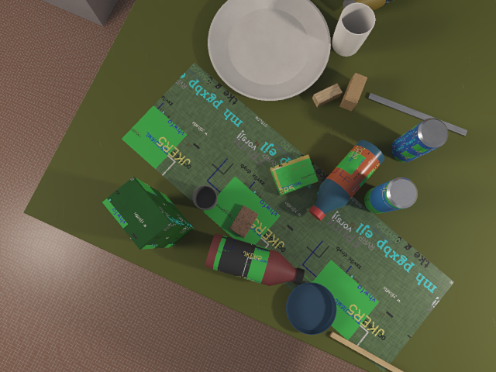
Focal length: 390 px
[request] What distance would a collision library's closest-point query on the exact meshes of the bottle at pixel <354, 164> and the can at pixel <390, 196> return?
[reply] 0.02 metres.
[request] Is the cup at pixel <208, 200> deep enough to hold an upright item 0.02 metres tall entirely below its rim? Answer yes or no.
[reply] Yes.
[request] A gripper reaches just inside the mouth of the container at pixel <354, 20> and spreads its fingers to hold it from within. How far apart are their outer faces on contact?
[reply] 0.06 metres.
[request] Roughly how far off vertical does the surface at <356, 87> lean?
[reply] 90 deg.
